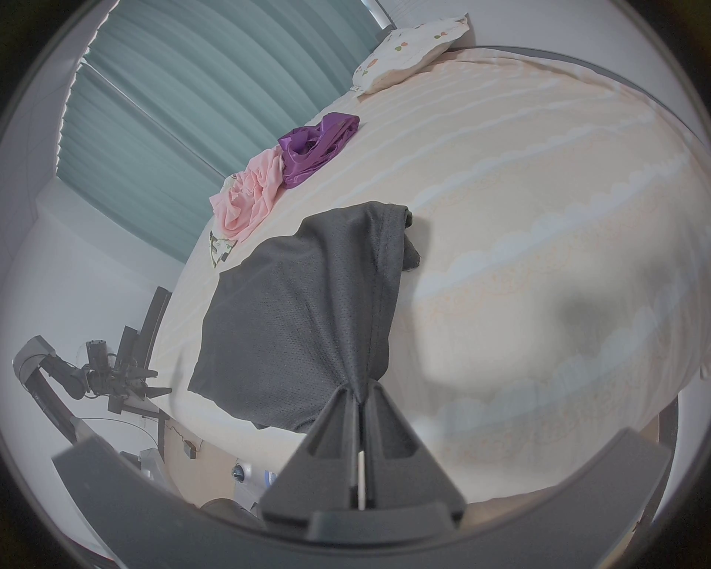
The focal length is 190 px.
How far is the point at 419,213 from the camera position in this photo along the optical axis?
144 mm

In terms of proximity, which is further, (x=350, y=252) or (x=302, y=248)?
(x=302, y=248)

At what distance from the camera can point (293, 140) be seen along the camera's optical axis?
30.9 cm

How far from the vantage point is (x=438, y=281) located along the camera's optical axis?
11.2cm

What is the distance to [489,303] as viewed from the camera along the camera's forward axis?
0.292 ft

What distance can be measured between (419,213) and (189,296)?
30.20 inches

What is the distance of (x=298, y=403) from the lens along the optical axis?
104mm

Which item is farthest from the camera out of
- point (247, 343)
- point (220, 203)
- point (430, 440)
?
point (220, 203)

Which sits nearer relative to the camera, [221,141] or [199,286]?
[199,286]

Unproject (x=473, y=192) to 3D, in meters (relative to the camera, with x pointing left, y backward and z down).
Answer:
(-0.090, -0.123, -0.070)

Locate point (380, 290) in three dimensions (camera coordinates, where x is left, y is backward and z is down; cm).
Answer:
(-1.5, -11.1, 0.3)

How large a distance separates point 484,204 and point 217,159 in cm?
200.3

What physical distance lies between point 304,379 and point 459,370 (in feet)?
0.286

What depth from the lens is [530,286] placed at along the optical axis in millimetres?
79

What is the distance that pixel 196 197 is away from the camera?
1.486m

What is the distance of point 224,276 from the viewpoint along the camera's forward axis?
285 mm

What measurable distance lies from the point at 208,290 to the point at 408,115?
563mm

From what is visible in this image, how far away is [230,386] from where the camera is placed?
14.3cm

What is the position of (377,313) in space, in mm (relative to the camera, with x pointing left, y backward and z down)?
(-13, -107, 16)

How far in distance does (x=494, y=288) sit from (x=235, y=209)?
0.451m

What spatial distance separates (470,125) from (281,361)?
11.85 inches

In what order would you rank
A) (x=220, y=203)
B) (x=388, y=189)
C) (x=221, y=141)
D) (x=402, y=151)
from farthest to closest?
(x=221, y=141)
(x=220, y=203)
(x=402, y=151)
(x=388, y=189)

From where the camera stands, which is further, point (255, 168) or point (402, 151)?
point (255, 168)
